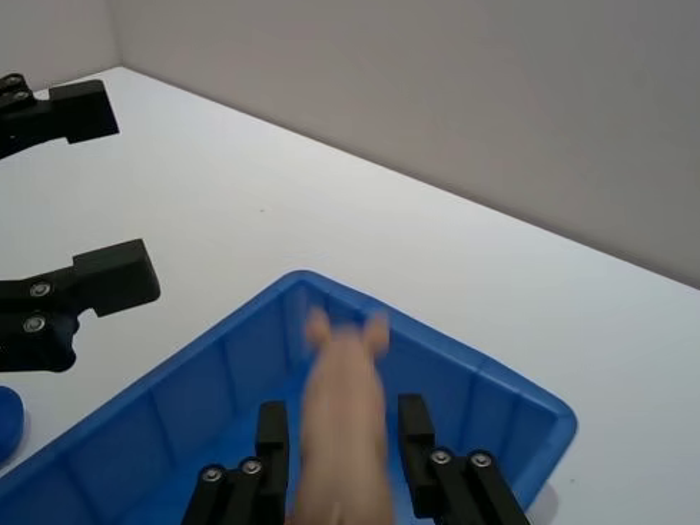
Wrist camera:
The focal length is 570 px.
(1) Estimate the distance that separates point 153,145 and point 467,17. Report lengths in inches. Tell me briefly.
Solution: Roughly 14.1 inches in a straight line.
(2) Along the viewing direction, how far away is point 481,384? Report lengths in inches. Tell me briefly.
Solution: Estimated at 11.3 inches.
(3) Which one's nearer, point 122,412 or point 153,145? Tell me briefly.
Solution: It looks like point 122,412 is nearer.
(4) Identify whichever of point 447,421 and point 66,498 lies farther from the camera. Tell me briefly.
Solution: It would be point 447,421.
(5) Measure the straight-line distance from point 66,498 to point 447,421. Report lengths in inches. Tell me briefly.
Solution: Best guess: 7.8 inches.
(6) what's the real distance point 481,384 to point 540,218
Report lengths in inches. Tell me briefly.
Solution: 10.5 inches
